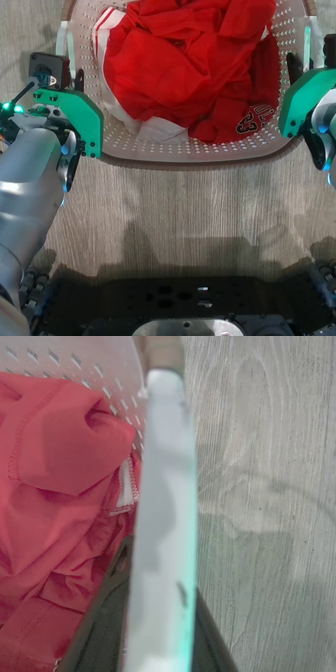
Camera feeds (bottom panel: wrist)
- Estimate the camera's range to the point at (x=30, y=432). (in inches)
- 4.1 in
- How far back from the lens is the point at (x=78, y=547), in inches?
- 5.7 in
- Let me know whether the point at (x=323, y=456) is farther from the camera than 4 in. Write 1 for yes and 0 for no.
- 1
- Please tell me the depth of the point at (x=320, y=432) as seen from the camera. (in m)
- 0.217 m
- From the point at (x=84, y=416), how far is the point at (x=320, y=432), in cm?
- 20.8 cm
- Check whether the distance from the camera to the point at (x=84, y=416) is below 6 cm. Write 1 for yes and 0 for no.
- 0
